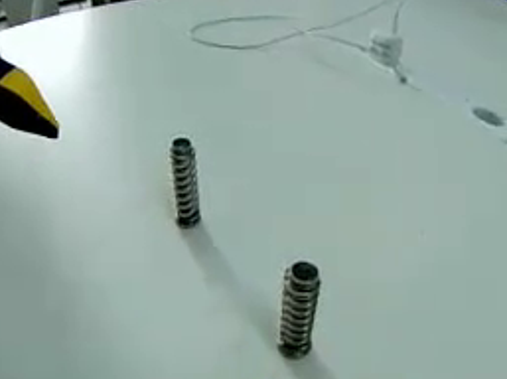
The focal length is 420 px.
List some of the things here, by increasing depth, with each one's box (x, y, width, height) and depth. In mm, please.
1. metal spring: [278, 261, 42, 98], 162 mm
2. metal spring: [170, 138, 31, 91], 224 mm

